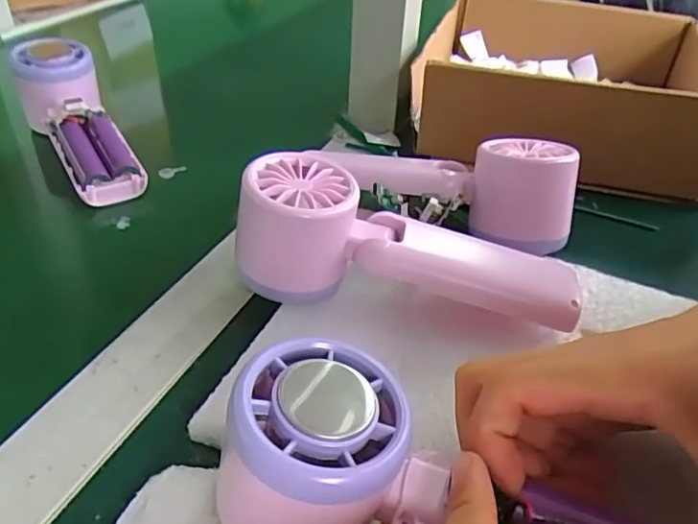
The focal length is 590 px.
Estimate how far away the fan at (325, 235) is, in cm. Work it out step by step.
Edges: (235, 240), (576, 274)
Actual span: about 16.5 cm
Apparent span = sqrt((576 - 235)^2 + (274 - 240)^2) = 343 px
Distance from the camera = focal length * actual span / apparent span = 590 * 16.5 / 343 = 28.4 cm
